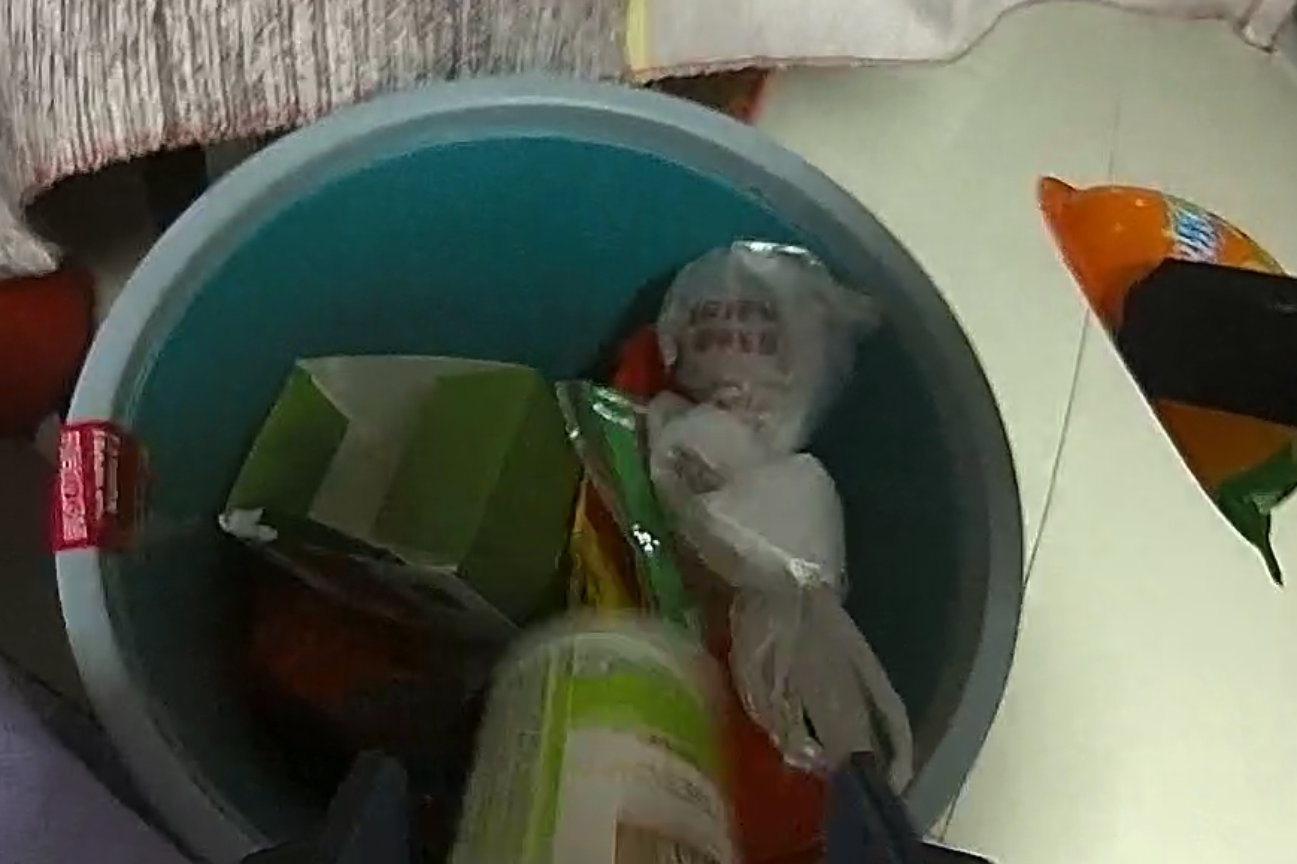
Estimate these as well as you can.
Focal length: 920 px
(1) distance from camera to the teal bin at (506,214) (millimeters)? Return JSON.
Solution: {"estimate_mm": 259}
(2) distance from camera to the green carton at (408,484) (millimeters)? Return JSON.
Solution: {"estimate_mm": 231}
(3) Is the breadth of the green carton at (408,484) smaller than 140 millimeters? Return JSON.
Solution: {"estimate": true}
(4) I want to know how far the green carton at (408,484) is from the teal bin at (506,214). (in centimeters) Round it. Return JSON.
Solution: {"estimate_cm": 9}
